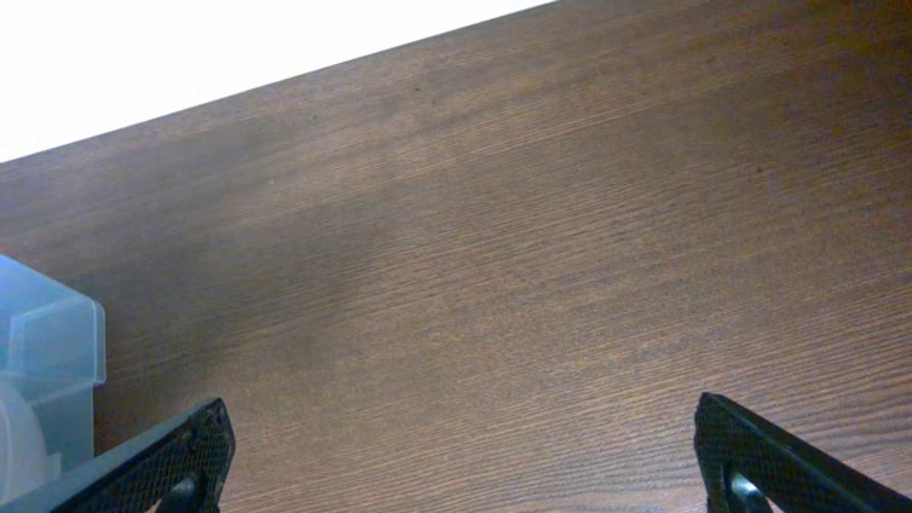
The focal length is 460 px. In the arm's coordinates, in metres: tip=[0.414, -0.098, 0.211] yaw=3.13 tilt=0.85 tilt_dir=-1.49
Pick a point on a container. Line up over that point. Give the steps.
Container: pixel (52, 319)
Going straight down, the gripper lands at: (486, 447)
Offset right in the image ≈ -0.340 m
Offset up in the image ≈ 0.089 m
Image right, in the arm's axes = (cos(yaw), sin(yaw)) = (cos(3.13), sin(3.13)) = (-1.000, 0.012)
Image up, in the arm's axes = (-sin(yaw), cos(yaw)) = (-0.012, -1.000)
Move = offset right × image right + offset up × image up = -0.340 × (-1.000, 0.012) + 0.089 × (-0.012, -1.000) = (0.339, -0.093) m
New position = tip + move = (0.414, -0.098) + (0.339, -0.093) = (0.753, -0.191) m
Distance to move = √(0.339² + (-0.093)²) = 0.352 m
Lined up already (within 0.02 m)? 0.352 ≥ 0.02, so no
